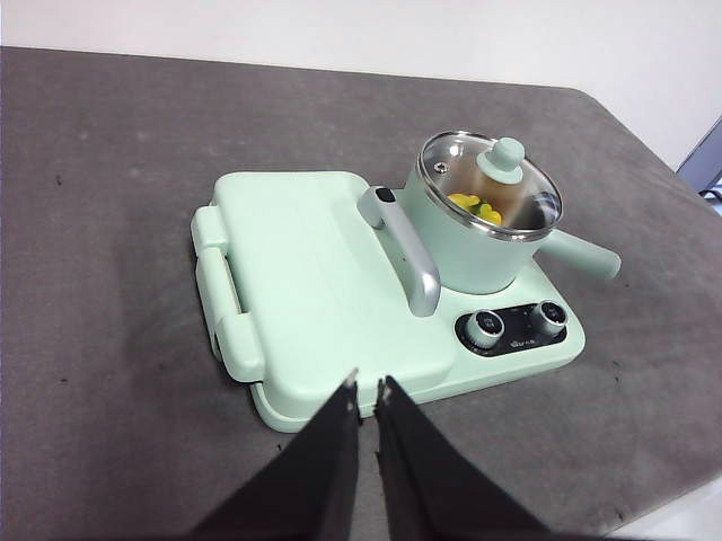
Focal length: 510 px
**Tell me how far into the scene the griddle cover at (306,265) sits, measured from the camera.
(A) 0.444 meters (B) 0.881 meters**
A

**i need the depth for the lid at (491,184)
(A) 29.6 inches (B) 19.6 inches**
B

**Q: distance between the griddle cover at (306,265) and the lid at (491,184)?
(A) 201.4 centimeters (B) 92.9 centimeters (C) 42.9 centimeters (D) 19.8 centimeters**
D

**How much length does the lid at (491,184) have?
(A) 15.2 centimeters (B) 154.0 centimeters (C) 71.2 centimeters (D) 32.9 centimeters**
A

